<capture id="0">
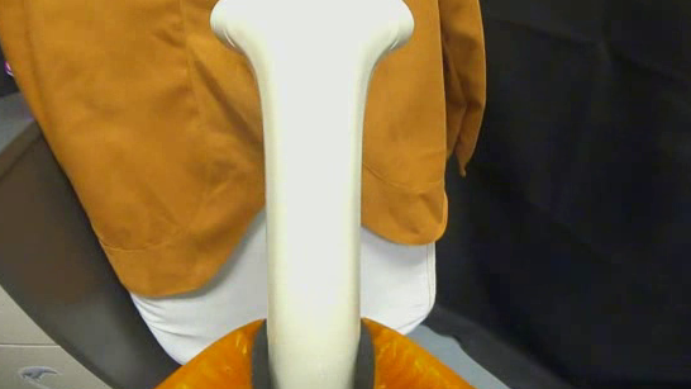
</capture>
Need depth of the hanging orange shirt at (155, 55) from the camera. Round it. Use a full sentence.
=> Seen from the camera, the hanging orange shirt at (155, 55) lies at a depth of 29 centimetres.
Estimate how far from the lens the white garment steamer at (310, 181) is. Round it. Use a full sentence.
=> From the lens, the white garment steamer at (310, 181) is about 12 centimetres away.
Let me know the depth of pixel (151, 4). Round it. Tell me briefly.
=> The camera is separated from pixel (151, 4) by 27 centimetres.
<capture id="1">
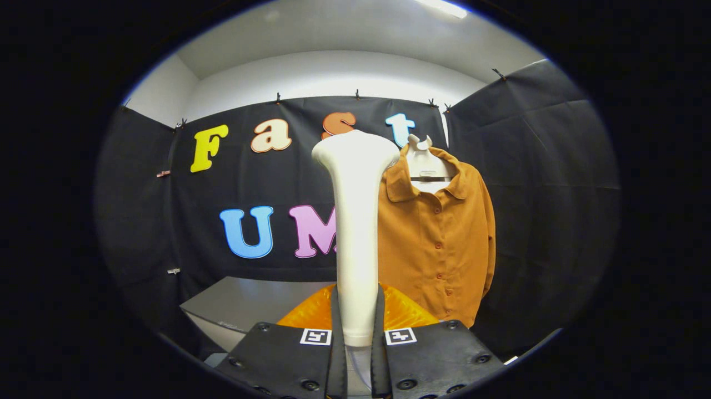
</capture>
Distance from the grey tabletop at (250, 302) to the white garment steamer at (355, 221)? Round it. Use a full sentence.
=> The actual distance between the white garment steamer at (355, 221) and the grey tabletop at (250, 302) is close to 50 centimetres.
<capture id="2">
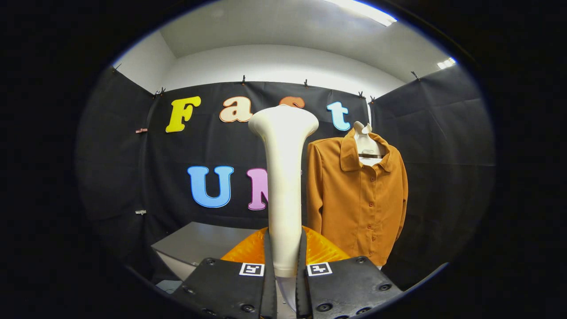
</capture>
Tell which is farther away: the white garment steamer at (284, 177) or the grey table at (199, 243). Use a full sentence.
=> Of the pair the white garment steamer at (284, 177) and the grey table at (199, 243), the one farther out is the grey table.
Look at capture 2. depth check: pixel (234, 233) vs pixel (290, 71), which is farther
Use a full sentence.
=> Of pixel (234, 233) and pixel (290, 71), the more distant from the viewpoint is pixel (290, 71).
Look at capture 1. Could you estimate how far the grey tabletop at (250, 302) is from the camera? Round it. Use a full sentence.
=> Measured from the camera, the grey tabletop at (250, 302) is 38 centimetres away.
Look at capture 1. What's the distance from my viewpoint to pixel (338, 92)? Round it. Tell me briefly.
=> The camera sees pixel (338, 92) at a depth of 98 centimetres.
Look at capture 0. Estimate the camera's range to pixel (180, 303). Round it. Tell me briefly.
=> Pixel (180, 303) appears at a camera distance of 41 centimetres.
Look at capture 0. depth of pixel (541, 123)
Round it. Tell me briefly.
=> The range from the camera to pixel (541, 123) is 71 centimetres.
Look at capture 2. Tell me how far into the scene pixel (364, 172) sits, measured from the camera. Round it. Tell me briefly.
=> The z-distance from the camera to pixel (364, 172) is 43 centimetres.
